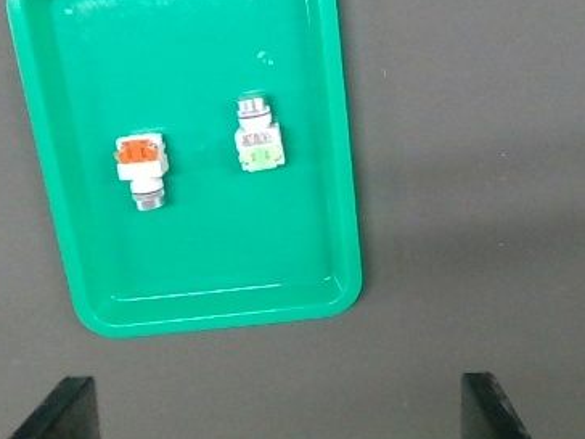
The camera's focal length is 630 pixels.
tool tip to the green tray at [204, 12] ... 424 mm
